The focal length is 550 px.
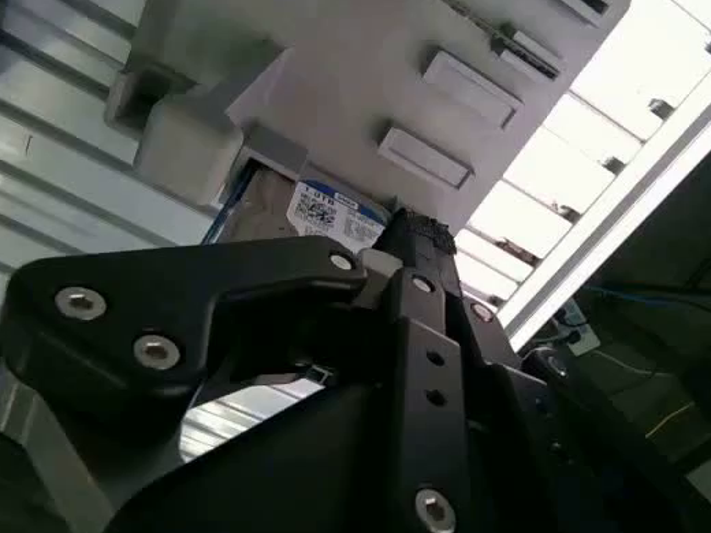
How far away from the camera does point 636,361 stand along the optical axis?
4.643 ft

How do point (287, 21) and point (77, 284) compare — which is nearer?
point (77, 284)

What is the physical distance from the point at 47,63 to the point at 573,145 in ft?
1.013

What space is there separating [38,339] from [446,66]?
0.263m

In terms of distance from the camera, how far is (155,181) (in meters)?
0.190

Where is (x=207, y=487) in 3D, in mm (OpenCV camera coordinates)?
(-17, 25, 63)

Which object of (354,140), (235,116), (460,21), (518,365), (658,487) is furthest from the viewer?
(354,140)

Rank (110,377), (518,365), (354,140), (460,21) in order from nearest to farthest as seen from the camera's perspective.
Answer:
(110,377) < (518,365) < (460,21) < (354,140)

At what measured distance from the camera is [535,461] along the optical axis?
0.078m

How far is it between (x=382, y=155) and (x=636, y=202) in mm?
167

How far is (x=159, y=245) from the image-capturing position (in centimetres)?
37.6

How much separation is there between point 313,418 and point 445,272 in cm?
6.9

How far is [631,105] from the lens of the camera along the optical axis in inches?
12.11

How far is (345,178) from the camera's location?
330 millimetres

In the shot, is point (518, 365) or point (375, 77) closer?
point (518, 365)

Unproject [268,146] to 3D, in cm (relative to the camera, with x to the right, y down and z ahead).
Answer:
(-4.7, -6.5, 30.0)

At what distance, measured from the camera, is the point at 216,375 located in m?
0.096

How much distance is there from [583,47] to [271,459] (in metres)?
0.290

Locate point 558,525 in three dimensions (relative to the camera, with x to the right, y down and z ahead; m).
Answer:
(0.026, 0.033, 0.068)

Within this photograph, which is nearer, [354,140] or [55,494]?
[55,494]

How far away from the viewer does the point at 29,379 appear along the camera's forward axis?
0.069m

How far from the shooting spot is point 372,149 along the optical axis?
12.61 inches

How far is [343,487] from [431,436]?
13 mm
